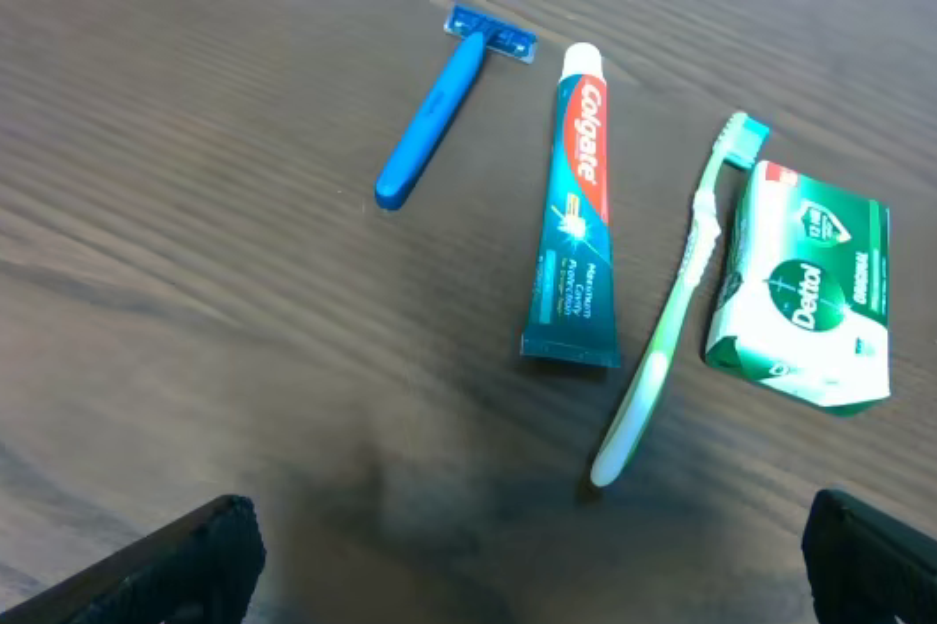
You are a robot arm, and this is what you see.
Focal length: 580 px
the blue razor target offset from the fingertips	left: 13 mm, up: 74 mm, forward: 217 mm
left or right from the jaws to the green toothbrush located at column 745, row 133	right
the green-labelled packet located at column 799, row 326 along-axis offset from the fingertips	97 mm
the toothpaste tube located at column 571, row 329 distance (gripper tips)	105 mm
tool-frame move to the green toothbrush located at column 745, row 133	right: 101 mm, up: 35 mm, forward: 194 mm
